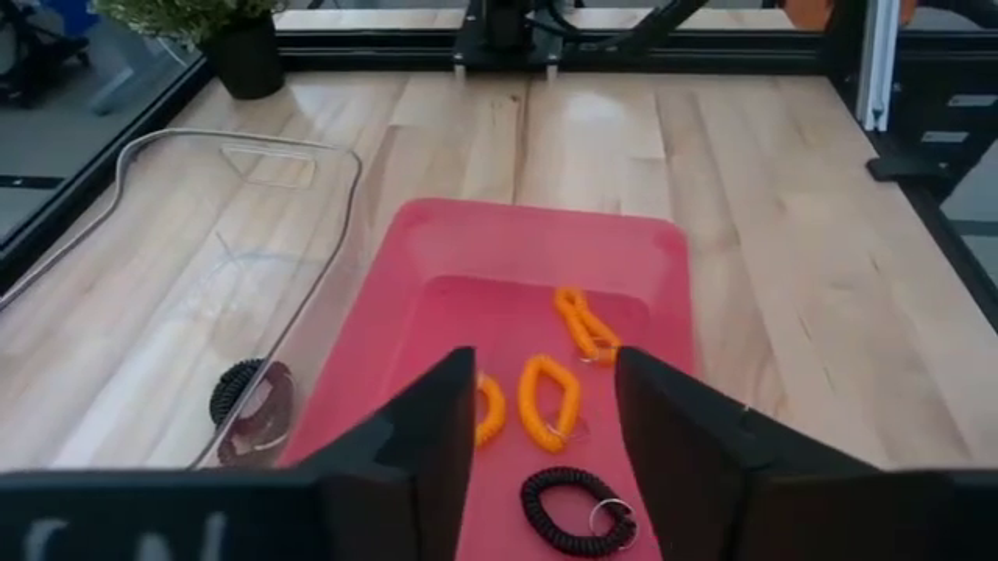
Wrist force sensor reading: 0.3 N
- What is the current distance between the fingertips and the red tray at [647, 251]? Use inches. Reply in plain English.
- The separation between the fingertips and the red tray at [647, 251] measures 10.6 inches.
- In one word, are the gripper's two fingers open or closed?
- Open
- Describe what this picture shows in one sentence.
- A gripper is held over a red tray containing orange and black coiled keychains on a wooden table, with a clear container holding another black coil to the left.
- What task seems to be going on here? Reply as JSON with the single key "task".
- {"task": "sorting coiled keychains between a red tray and a clear container"}
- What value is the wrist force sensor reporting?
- The wrist force sensor is reporting 0.3 N.
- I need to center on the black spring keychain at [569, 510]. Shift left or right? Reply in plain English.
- With respect to the fingers, the black spring keychain at [569, 510] is located on the right.
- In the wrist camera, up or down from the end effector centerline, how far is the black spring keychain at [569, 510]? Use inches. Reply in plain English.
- From the hand camera's perspective, the black spring keychain at [569, 510] is offset from the gripper centerline by 5.9 inches down.
